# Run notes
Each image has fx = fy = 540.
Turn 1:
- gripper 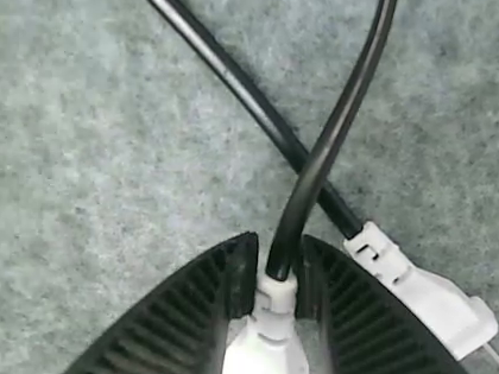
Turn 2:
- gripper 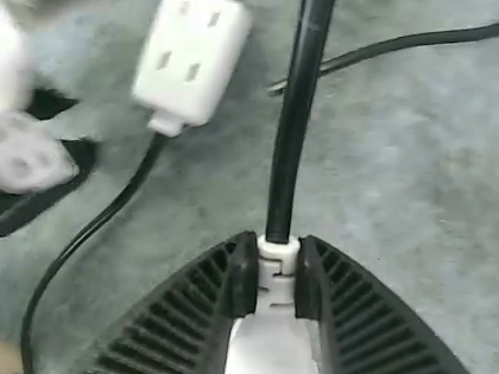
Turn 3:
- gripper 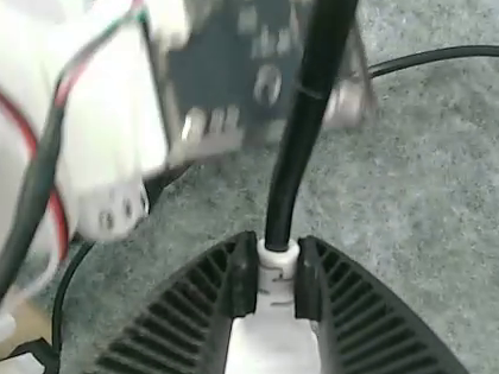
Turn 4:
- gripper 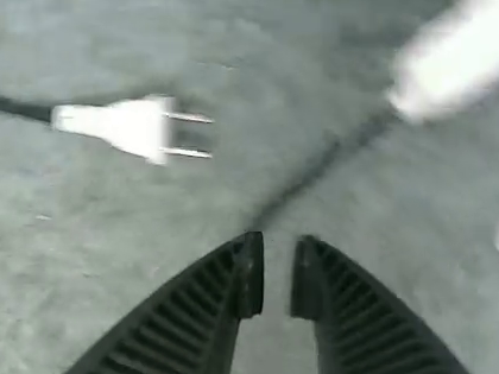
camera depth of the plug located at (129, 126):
193 millimeters
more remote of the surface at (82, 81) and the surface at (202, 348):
the surface at (82, 81)
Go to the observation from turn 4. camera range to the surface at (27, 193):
211 millimeters
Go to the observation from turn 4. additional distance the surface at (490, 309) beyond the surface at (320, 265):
81 millimeters
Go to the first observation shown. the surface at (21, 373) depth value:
159 millimeters
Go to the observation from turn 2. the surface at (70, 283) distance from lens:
243 millimeters
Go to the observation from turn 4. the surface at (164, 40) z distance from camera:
194 millimeters
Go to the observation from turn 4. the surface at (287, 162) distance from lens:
197 millimeters
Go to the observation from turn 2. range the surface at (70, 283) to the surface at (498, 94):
202 millimeters
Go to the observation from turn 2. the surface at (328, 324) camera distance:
101 millimeters
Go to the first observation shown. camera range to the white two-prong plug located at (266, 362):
133 millimeters
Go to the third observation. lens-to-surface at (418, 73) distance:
241 millimeters
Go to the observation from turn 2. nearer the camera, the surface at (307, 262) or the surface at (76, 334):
the surface at (307, 262)
